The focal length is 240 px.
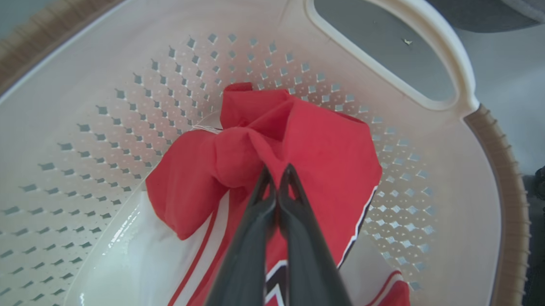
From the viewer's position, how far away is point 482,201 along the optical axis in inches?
4.95

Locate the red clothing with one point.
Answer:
(320,146)

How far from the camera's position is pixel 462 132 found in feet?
0.417

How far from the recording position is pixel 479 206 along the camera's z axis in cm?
12.7

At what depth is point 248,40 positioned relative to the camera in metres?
0.159

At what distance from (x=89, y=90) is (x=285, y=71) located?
121 millimetres

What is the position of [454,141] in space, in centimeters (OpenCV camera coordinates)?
(10.9, -0.7, 13.2)

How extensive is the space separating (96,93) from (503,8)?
14.15 inches

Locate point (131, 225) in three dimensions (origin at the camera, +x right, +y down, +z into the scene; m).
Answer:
(-0.128, 0.067, 0.209)

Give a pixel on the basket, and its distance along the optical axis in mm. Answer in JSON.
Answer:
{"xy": [88, 98], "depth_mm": 120}

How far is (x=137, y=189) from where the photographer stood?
0.666 feet

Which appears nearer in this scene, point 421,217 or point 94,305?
point 421,217

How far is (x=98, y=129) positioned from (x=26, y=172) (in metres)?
0.041

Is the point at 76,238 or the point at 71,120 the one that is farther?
the point at 76,238

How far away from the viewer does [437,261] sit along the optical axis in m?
0.145

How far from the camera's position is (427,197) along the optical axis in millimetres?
156

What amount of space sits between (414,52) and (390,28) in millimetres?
54

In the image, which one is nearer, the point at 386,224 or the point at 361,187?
the point at 361,187

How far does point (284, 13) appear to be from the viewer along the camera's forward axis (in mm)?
139
